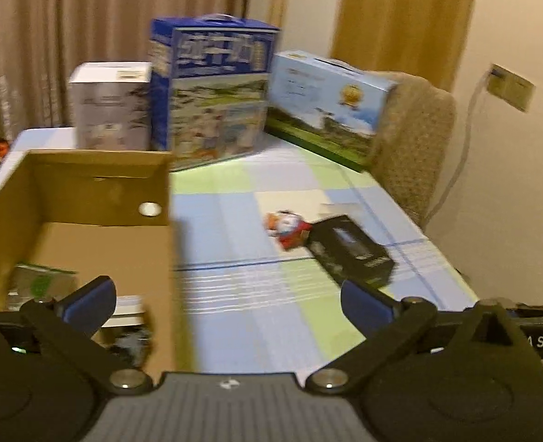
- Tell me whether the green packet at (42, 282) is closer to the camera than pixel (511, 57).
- Yes.
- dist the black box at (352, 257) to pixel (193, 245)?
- 23.0 cm.
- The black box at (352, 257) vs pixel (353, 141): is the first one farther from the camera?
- No.
